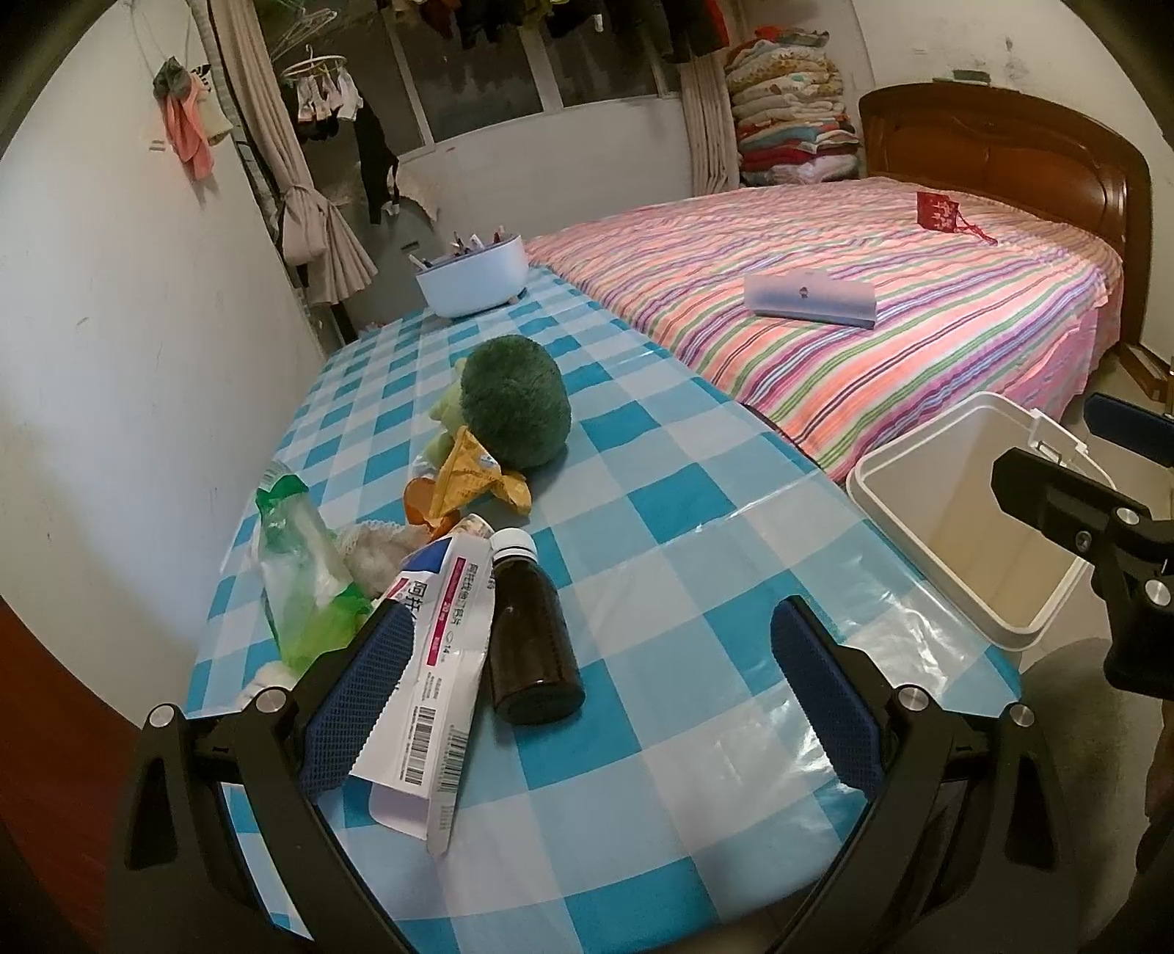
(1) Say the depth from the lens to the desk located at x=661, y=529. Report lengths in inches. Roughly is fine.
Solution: 11 in.
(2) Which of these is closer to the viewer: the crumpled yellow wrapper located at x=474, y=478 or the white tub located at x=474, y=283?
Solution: The crumpled yellow wrapper.
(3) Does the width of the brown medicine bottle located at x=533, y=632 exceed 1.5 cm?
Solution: Yes.
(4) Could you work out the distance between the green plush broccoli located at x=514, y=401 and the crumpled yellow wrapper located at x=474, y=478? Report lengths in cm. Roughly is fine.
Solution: 6 cm.
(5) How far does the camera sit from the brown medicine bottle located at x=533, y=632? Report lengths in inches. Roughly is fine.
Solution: 8 in.
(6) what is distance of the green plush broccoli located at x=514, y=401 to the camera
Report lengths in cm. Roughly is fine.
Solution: 30 cm.
